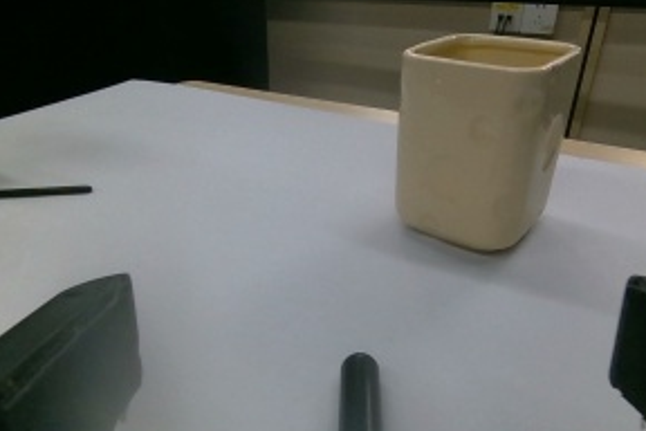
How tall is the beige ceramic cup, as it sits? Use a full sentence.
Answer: In this pose, the height of the beige ceramic cup is 10.8 cm.
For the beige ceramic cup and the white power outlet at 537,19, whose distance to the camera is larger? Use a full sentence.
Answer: Between the beige ceramic cup and the white power outlet at 537,19, the greater distance from the camera belongs to the white power outlet.
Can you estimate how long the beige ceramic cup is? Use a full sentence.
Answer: From one end to the other, the beige ceramic cup is roughly 13.3 cm.
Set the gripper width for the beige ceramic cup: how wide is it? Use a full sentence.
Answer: The real-world width of the beige ceramic cup is close to 8.9 cm.
